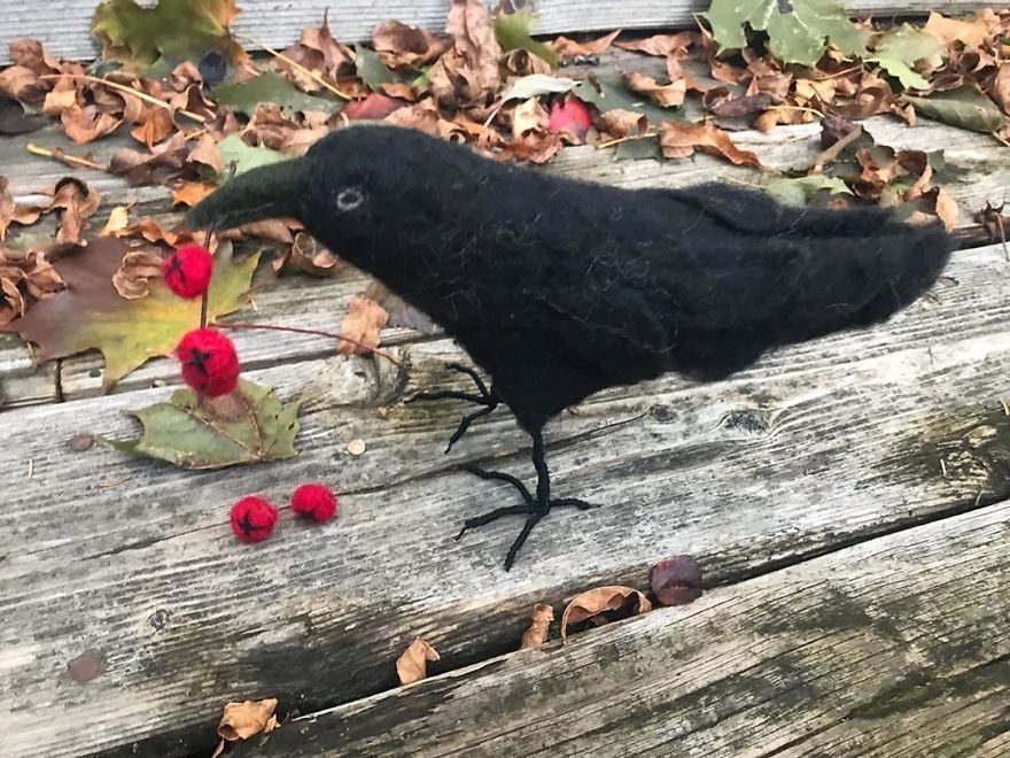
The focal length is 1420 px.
Query: How long is the black wool bird figure at pixel column 585, row 268? Measure in inches.
Result: 9.3
Query: What length does the green maple leaf at pixel column 216, row 430 have? Measure in inches.
Result: 2.8
Query: The thin brown twig at pixel column 310, row 331 — depth? Measure in inches.
Result: 21.8
Query: depth check: the green maple leaf at pixel column 216, row 430 vs the black wool bird figure at pixel column 585, row 268, which is farther
Result: green maple leaf
Query: longest dimension the thin brown twig at pixel column 310, row 331
Measure in inches.
Result: 2.9
